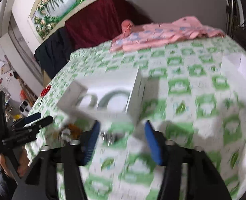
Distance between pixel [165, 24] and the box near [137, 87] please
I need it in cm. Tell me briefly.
About 59.7 cm, straight-line.
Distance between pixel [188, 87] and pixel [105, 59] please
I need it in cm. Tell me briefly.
About 30.9 cm, straight-line.
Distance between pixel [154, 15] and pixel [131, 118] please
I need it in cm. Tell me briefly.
About 70.8 cm, straight-line.
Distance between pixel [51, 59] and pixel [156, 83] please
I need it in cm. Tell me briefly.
About 101.9 cm, straight-line.
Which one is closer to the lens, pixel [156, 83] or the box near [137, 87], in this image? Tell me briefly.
Going with the box near [137, 87].
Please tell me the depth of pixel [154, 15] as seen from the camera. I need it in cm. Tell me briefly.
48.7 cm or so.
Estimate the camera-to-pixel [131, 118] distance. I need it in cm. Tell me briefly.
Looks like 13.9 cm.
